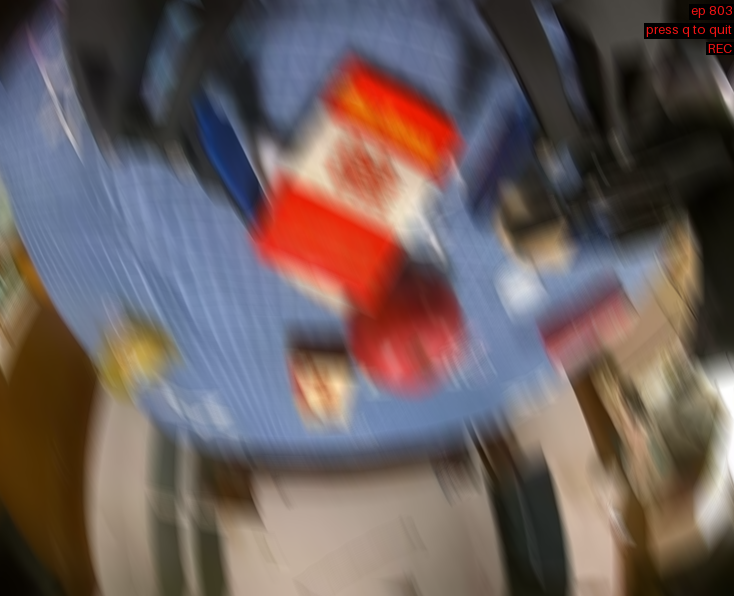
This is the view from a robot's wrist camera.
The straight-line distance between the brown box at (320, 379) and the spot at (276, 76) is 8 in.
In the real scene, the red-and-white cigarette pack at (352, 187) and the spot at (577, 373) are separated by 59 in, point to point.
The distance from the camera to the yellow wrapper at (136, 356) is 7 in.
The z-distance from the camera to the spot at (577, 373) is 42 in.
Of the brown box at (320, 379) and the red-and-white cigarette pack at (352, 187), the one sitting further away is the brown box.
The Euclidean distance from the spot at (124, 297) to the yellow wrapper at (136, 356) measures 2 in.
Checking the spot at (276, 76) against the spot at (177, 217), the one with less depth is the spot at (276, 76).
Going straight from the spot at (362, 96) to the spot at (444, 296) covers 5 in.
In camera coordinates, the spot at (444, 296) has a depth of 7 in.
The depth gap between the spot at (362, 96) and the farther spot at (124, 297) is 3 in.
